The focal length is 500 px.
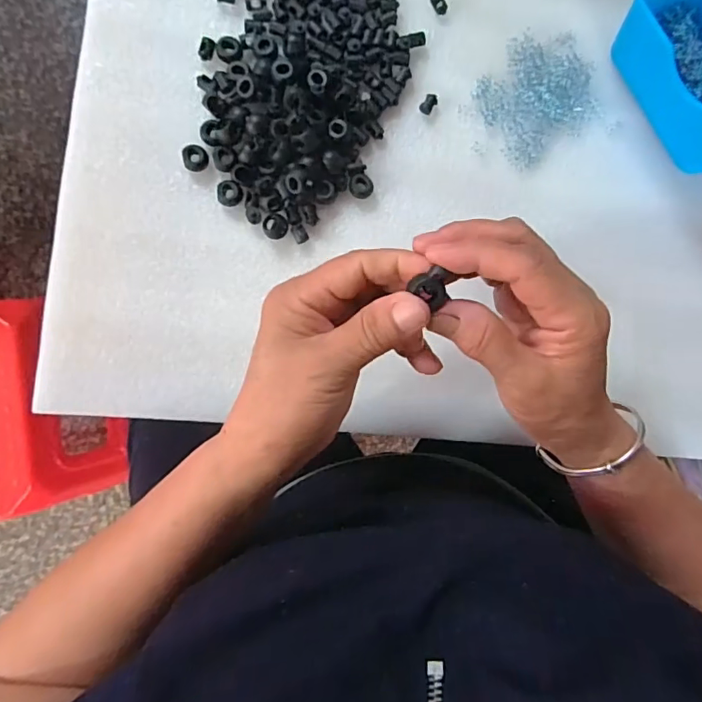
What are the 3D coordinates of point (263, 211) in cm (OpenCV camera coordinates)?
(-6.0, -10.0, 35.3)

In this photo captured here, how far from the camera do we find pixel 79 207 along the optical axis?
34.6cm

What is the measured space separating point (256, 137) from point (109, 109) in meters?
0.103

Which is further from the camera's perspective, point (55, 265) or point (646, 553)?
point (55, 265)

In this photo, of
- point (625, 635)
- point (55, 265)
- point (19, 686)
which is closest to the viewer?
point (625, 635)

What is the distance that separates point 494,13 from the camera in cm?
36.2

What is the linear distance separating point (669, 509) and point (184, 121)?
0.406m

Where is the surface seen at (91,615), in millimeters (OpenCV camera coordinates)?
(-133, 136, 283)

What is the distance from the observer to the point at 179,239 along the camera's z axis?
1.182 ft

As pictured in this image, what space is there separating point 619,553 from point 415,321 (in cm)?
18.5

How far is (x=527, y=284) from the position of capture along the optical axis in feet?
0.674

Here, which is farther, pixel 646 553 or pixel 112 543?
pixel 112 543

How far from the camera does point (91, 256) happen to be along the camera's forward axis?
35.0cm

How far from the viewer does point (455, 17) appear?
1.190 ft

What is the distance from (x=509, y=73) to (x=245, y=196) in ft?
0.726

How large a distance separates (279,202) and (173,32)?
14.7 centimetres

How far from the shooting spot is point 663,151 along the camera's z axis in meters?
0.364

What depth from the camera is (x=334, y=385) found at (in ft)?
0.741

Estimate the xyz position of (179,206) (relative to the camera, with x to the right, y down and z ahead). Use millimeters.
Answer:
(-119, -103, 361)

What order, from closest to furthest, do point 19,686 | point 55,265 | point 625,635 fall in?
1. point 625,635
2. point 19,686
3. point 55,265

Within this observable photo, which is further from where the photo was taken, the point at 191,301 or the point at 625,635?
the point at 191,301

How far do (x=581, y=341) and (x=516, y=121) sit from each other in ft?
0.750

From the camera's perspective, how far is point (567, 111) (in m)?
0.357
